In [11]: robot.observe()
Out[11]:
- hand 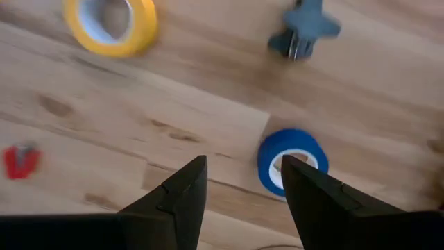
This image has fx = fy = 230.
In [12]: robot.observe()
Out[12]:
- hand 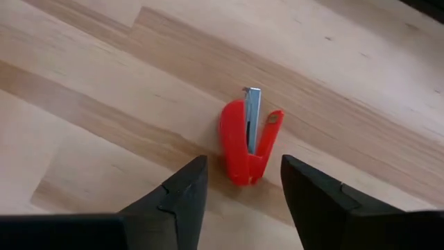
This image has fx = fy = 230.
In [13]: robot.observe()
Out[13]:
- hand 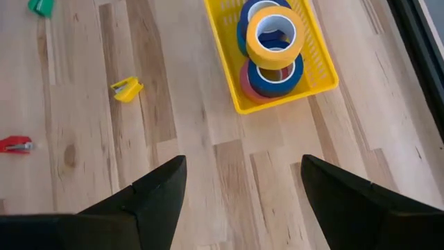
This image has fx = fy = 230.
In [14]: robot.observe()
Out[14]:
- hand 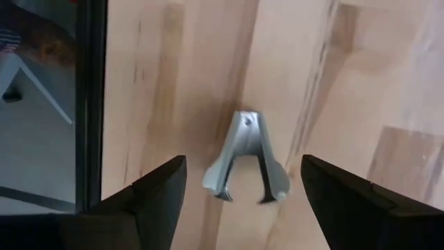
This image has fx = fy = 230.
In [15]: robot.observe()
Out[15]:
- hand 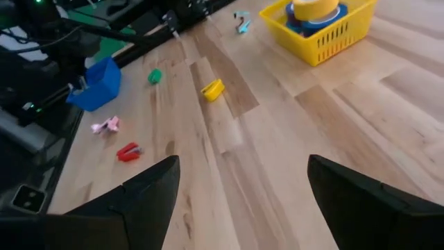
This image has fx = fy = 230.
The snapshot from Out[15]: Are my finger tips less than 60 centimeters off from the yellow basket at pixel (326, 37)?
Yep.
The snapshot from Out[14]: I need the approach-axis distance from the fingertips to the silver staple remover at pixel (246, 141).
2.9 centimeters.
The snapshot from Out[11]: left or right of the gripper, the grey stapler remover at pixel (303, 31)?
Right.
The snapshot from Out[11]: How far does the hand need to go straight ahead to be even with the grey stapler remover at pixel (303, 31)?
8.3 centimeters.
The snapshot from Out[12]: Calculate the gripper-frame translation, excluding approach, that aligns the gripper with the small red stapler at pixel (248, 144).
Right 0.0 centimeters, then up 1.0 centimeters.
